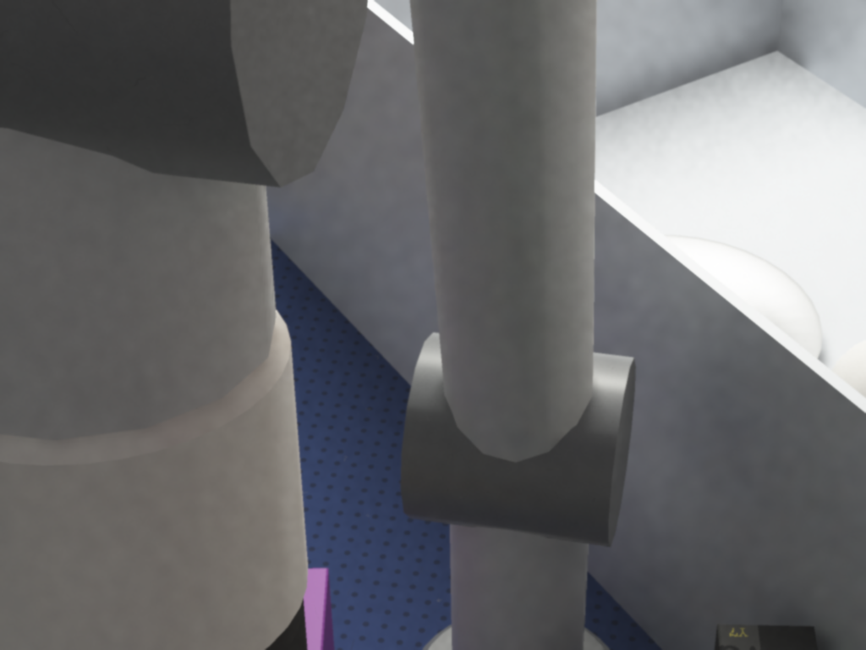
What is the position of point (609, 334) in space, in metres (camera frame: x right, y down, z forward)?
(0.077, 0.004, 0.814)

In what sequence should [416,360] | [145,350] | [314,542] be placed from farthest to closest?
[416,360], [314,542], [145,350]

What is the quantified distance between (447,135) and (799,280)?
1.824 feet

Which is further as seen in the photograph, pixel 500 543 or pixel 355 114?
pixel 355 114

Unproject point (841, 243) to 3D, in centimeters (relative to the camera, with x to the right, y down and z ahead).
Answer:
(24.4, -4.9, 111.6)

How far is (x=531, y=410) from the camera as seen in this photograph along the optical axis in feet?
2.189

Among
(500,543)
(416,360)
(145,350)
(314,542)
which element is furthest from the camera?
(416,360)

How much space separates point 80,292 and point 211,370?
0.024 meters

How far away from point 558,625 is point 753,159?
50.8 centimetres

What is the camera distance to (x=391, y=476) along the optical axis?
0.969 metres

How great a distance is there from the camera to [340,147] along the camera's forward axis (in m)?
0.996

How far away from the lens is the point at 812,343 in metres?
1.020

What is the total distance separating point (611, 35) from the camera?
1196 millimetres

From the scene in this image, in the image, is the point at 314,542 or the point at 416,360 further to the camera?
the point at 416,360

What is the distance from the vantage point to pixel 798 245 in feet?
3.656

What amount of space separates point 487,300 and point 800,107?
664 millimetres

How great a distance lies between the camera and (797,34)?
126.5 cm

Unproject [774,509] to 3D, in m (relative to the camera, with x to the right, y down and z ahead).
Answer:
(0.136, 0.074, 0.747)

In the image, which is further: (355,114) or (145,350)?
(355,114)

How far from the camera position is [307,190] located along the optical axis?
105.7cm

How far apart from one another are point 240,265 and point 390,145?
2.235ft

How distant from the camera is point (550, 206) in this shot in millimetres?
591

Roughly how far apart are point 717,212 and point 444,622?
1.212 ft
